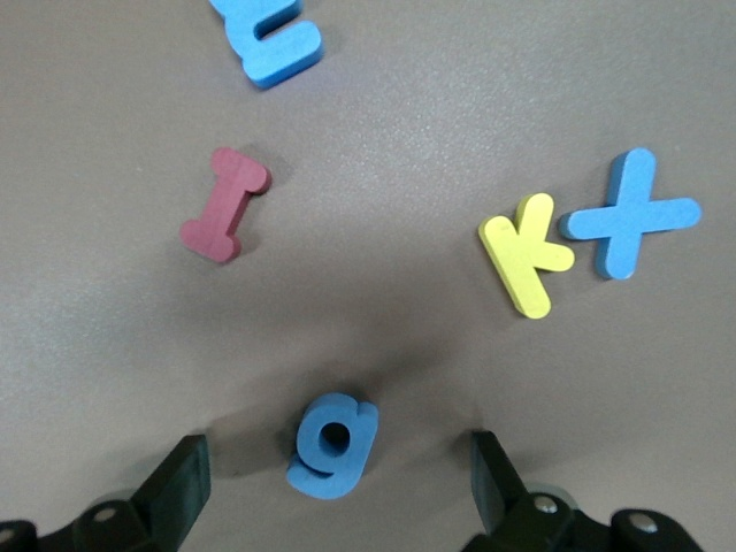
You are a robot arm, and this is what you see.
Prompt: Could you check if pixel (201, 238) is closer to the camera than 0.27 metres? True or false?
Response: true

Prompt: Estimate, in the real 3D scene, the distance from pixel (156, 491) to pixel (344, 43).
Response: 0.134 metres

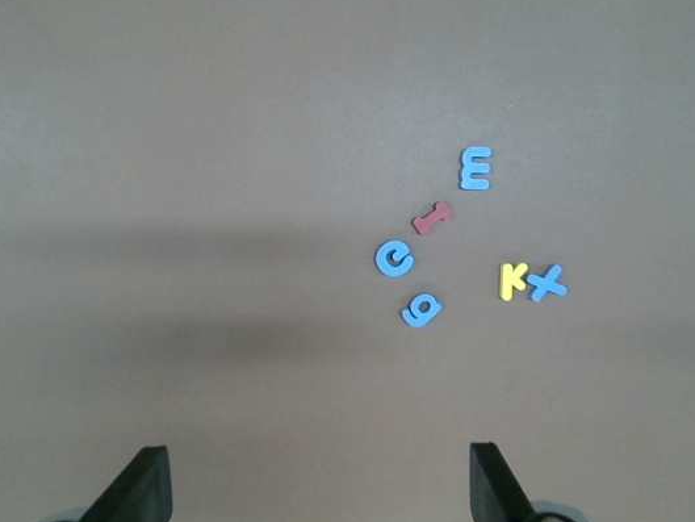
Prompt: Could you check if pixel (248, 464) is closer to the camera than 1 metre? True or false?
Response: true

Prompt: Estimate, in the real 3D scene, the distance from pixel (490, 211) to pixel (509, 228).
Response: 0.023 metres

